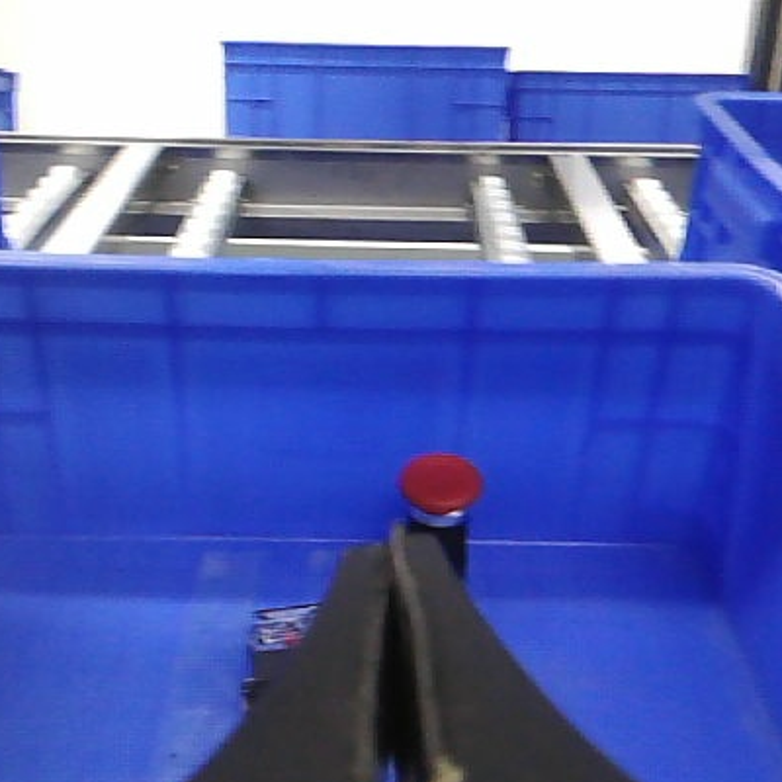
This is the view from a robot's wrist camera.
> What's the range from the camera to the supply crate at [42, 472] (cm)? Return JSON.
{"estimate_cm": 48.9}
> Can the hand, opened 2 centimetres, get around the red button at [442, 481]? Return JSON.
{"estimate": false}
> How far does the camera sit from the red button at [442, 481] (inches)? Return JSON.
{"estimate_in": 17.2}
